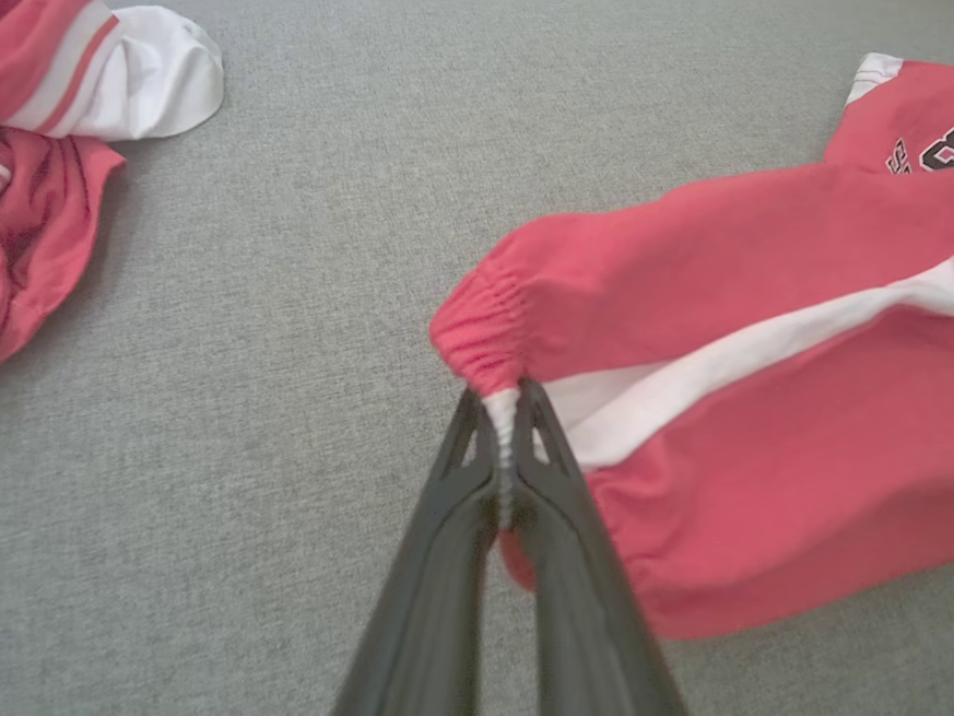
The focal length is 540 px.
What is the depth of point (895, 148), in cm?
23.1
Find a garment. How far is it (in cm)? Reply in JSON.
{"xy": [840, 368], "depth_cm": 14.2}
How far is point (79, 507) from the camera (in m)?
0.146
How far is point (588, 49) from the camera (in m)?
0.295
